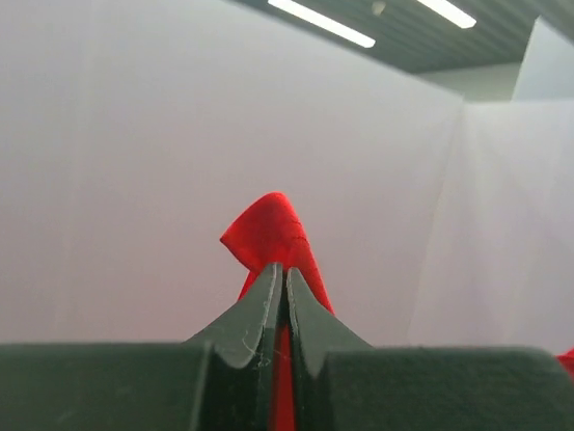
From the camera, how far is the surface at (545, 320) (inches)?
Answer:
The camera is 31.2 inches from the surface at (545, 320).
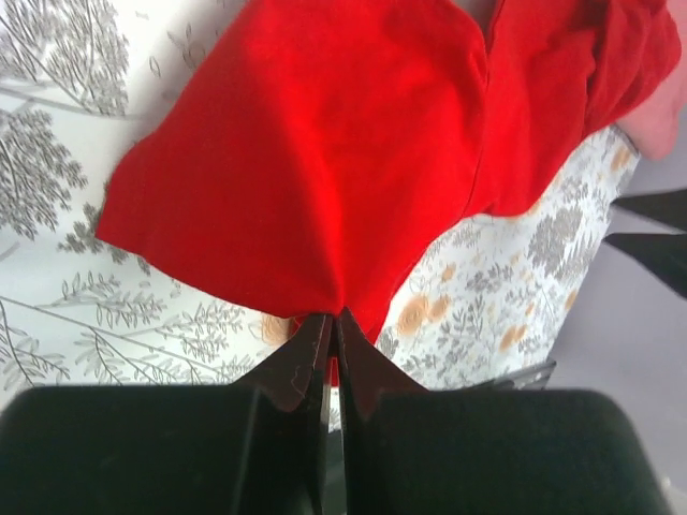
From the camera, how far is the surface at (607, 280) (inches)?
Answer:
The camera is 28.4 inches from the surface at (607, 280).
